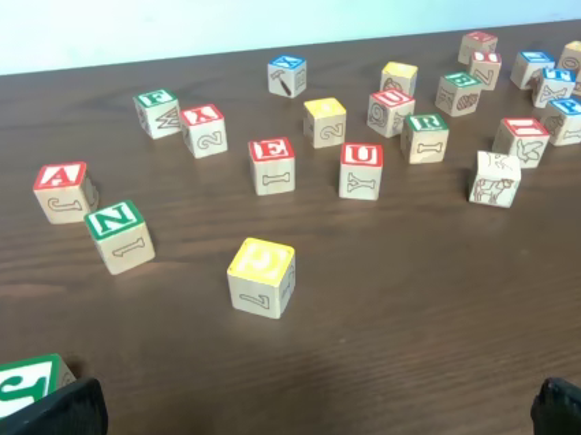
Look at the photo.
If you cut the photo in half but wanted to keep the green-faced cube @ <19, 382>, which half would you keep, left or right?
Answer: Left.
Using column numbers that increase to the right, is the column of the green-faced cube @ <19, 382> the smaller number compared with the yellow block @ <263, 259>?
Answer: Yes.
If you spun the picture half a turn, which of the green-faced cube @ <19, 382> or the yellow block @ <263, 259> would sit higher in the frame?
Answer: The green-faced cube.
